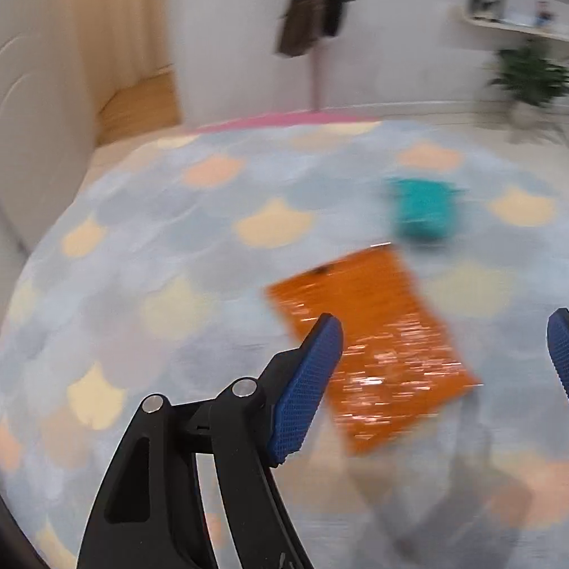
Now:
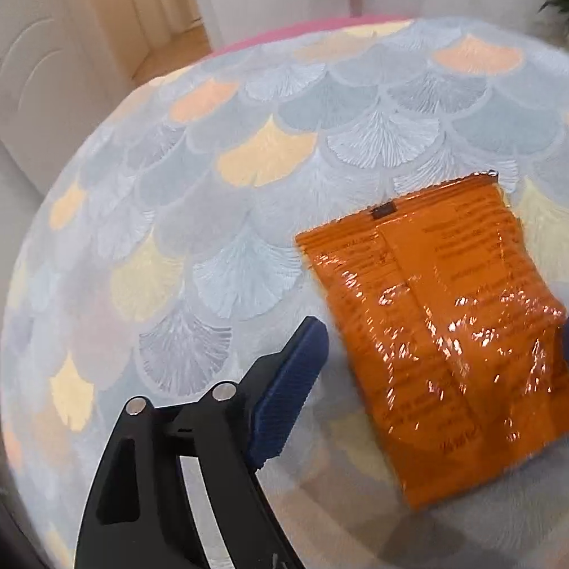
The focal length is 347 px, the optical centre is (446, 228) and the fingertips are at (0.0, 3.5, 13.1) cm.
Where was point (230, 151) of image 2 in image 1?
[245, 218]
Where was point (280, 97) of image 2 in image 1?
[281, 179]
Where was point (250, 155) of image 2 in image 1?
[263, 223]
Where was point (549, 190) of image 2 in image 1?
[471, 257]
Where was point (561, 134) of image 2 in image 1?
[484, 218]
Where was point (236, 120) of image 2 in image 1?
[246, 193]
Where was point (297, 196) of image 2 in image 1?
[305, 257]
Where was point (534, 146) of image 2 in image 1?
[463, 227]
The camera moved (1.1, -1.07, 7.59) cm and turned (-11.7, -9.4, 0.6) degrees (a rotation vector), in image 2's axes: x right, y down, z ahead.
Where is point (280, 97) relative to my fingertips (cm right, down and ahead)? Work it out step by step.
In image 1: (281, 179)
Lens distortion: too large to triangulate
Depth ≈ 18.4 cm
Right of the camera ≈ -10.2 cm
Down from the camera ≈ -8.0 cm
From the fingertips = (right, down, depth) - fingertips = (-10.2, -8.0, 18.4) - (0.0, 3.5, 13.1) = (-10.2, -11.5, 5.3) cm
Between the fingers? no
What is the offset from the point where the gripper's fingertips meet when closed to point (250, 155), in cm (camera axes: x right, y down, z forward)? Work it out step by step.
In image 1: (263, 223)
Lens distortion: significant, but it mostly cancels in the depth
Without the rotation = (263, 223) rotated by (11.7, 9.4, -0.6) degrees = (327, 155)
Disparity in x = 327 - 250 = 77 px
Pixels from centre = 327 - 446 = -119 px
Depth = (focal length · move right - pixels from centre · move ahead) / disparity = (347 · 1.1 - (-119) · 7.59) / 77 = (381.7 - (-903.21)) / 77 = 1284.91 / 77 = 16.7 cm
Right of the camera ≈ -10.9 cm
Down from the camera ≈ -4.0 cm
From the fingertips = (right, down, depth) - fingertips = (-10.9, -4.0, 16.7) - (0.0, 3.5, 13.1) = (-10.9, -7.5, 3.6) cm
Between the fingers? no
